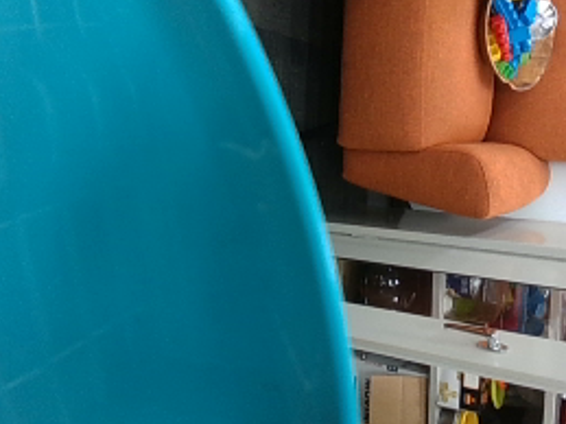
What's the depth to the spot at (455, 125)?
Somewhere near 1.908 m.

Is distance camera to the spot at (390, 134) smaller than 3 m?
yes

